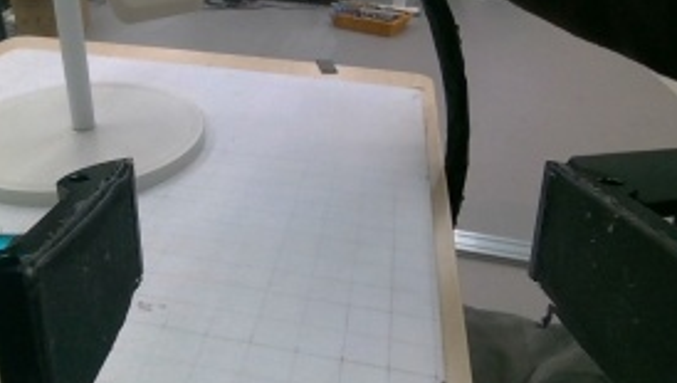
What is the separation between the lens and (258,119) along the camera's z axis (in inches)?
19.97

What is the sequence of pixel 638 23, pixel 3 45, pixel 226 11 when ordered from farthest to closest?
pixel 226 11
pixel 3 45
pixel 638 23

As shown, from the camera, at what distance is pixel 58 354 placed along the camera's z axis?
0.065 metres

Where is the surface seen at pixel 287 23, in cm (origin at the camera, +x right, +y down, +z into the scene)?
(-29.3, -96.0, 301.1)

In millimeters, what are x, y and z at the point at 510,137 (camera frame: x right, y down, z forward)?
(649, -210, 2118)

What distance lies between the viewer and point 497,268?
1419 millimetres

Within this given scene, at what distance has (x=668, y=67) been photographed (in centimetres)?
37.9

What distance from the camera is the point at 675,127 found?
2.348 meters

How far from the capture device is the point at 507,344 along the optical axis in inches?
17.20

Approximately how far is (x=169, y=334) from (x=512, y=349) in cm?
27.4

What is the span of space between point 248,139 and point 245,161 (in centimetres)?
4.0

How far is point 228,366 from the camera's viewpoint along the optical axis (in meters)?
0.266

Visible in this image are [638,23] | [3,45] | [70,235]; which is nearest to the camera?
[70,235]

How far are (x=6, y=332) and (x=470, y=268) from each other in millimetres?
1405

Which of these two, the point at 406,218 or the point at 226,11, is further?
the point at 226,11

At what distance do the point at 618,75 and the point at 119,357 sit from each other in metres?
3.084

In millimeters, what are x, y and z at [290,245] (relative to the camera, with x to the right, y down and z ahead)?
(-32, 35, 352)

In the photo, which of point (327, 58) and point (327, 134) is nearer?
point (327, 134)

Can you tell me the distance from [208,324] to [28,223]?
6.10 inches

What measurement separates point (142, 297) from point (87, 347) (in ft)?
0.792

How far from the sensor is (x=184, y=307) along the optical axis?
296 mm

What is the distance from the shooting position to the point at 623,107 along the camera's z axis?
2488mm

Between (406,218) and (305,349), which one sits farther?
(406,218)
